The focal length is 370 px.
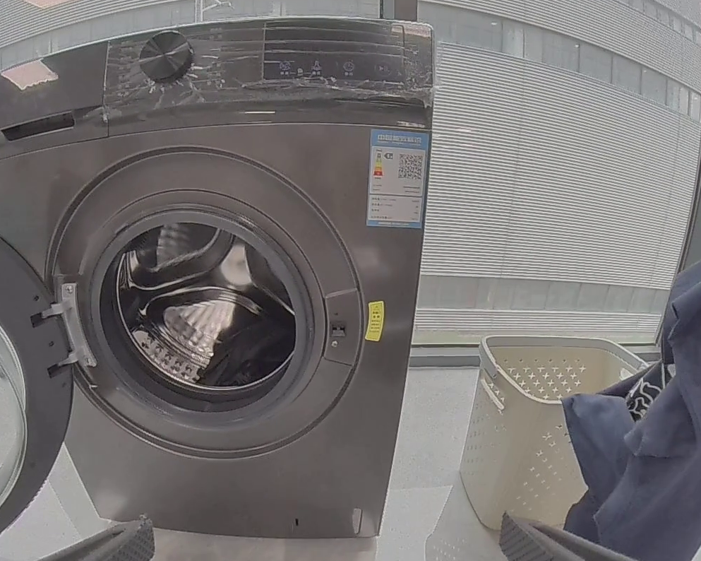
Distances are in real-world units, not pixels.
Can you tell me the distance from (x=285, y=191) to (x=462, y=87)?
3.255 feet

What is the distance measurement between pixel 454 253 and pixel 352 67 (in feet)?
3.288

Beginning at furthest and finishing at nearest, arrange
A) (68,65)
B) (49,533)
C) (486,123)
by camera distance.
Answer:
(486,123)
(49,533)
(68,65)

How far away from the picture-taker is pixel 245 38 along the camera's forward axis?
361mm

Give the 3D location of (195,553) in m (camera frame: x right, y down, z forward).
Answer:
(-0.292, 0.514, 0.540)

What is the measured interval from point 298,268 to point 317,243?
1.59 inches

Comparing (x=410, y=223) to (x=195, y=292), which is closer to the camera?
(x=410, y=223)

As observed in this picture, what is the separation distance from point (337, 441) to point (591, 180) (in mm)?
1364

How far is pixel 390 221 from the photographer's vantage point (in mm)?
435

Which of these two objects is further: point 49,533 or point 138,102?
point 49,533

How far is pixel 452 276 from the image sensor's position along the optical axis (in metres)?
1.327

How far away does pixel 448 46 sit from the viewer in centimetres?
108.6

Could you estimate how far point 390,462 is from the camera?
546 mm

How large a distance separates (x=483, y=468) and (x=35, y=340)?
81.1 centimetres

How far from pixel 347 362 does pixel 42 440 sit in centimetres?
45.1

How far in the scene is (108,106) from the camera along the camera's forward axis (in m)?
0.357

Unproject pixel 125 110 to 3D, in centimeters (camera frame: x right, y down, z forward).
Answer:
(-25.1, -20.4, 36.3)

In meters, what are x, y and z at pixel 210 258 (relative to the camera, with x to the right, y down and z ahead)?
(-0.280, -0.048, 0.710)

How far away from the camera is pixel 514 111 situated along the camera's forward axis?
1175mm

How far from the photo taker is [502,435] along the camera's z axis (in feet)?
2.002

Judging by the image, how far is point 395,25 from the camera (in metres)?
0.373

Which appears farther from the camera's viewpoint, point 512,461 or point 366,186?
point 512,461

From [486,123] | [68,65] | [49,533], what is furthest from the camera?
[486,123]
